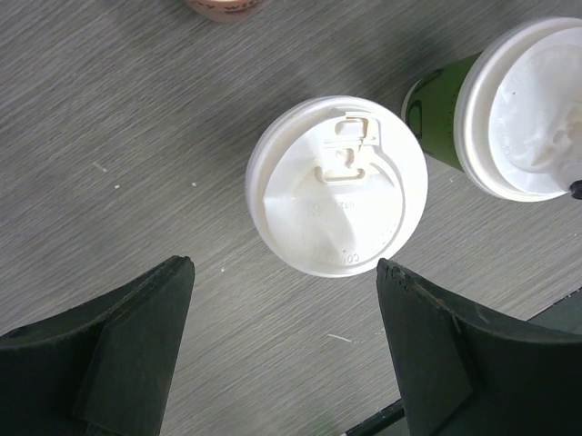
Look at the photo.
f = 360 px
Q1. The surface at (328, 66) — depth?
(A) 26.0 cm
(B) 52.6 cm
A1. A

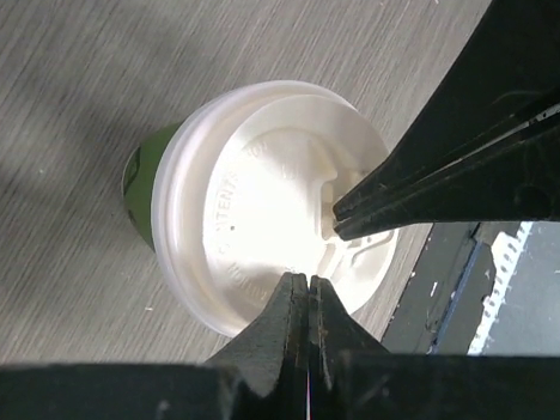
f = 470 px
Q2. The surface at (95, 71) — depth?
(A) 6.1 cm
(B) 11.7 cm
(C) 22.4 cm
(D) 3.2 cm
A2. C

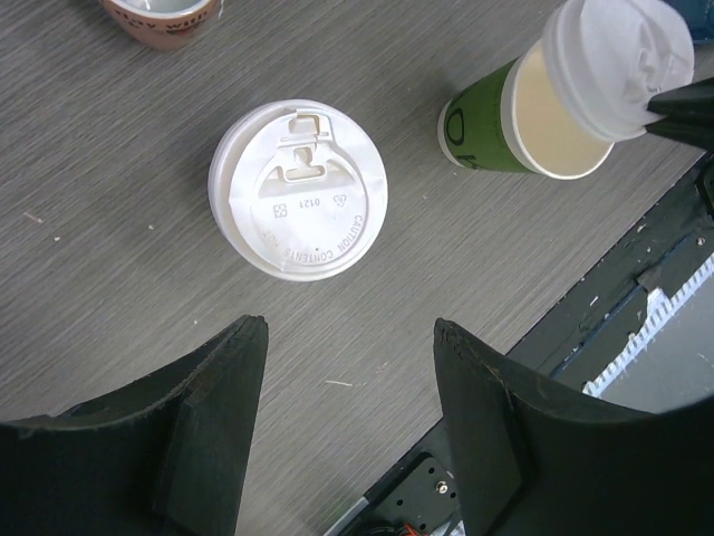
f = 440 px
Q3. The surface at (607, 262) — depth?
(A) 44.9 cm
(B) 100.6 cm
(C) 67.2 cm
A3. A

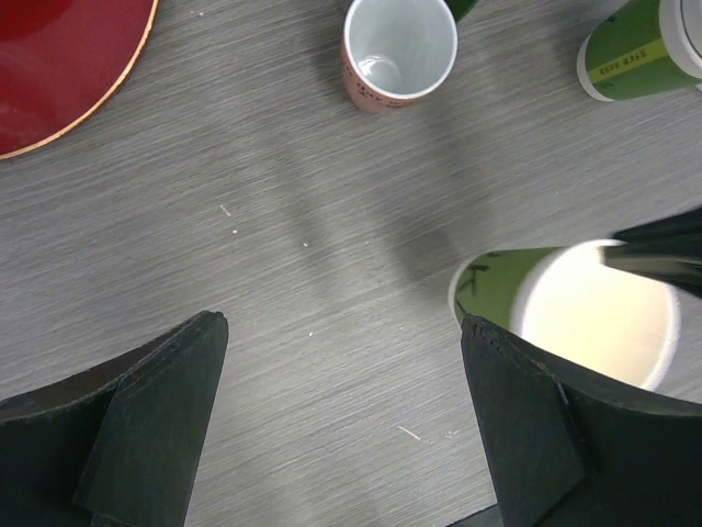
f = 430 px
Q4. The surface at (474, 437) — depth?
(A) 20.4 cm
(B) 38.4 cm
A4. B

